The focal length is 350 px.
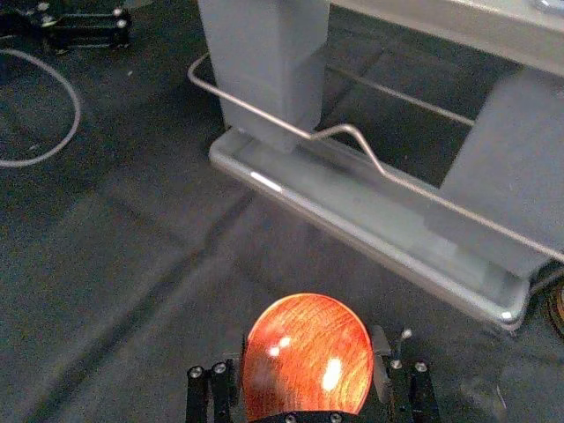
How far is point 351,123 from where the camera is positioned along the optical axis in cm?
30.0

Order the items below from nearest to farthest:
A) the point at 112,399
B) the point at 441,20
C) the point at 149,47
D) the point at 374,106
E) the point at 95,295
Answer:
1. the point at 441,20
2. the point at 112,399
3. the point at 95,295
4. the point at 374,106
5. the point at 149,47

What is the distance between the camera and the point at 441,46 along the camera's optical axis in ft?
1.17

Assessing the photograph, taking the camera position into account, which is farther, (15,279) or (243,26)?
(15,279)

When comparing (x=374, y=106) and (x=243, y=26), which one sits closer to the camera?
(x=243, y=26)

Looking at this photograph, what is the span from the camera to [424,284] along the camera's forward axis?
0.711 ft

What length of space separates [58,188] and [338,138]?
230 millimetres

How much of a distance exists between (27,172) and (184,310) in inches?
7.26

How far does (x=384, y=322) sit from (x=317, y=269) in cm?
5.3

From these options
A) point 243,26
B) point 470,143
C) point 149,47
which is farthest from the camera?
point 149,47

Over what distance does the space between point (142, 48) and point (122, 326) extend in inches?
11.52

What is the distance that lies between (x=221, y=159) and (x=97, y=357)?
154 mm

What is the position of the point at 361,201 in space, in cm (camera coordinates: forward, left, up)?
(24.6, -5.7, 0.8)

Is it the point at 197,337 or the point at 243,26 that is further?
the point at 197,337

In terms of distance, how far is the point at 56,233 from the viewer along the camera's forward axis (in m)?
0.25

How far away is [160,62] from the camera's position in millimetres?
355

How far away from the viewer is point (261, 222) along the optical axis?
9.87 inches

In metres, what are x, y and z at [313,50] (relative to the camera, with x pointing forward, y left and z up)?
(0.183, -0.017, 0.086)

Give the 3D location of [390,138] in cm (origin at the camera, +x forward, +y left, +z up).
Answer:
(29.0, -9.2, 6.2)

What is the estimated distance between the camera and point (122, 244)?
0.25 meters

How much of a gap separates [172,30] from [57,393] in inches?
14.19

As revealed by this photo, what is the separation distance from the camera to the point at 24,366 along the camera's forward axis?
210 mm

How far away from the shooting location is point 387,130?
0.29m
